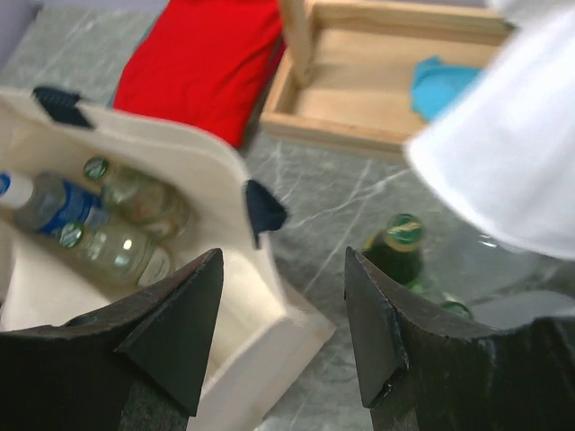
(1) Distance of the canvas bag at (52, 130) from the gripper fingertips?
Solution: approx. 27.9 cm
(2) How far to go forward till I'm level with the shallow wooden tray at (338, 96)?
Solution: approx. 39.5 cm
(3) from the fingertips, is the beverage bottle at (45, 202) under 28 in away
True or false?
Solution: true
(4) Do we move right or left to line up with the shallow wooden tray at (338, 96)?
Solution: right
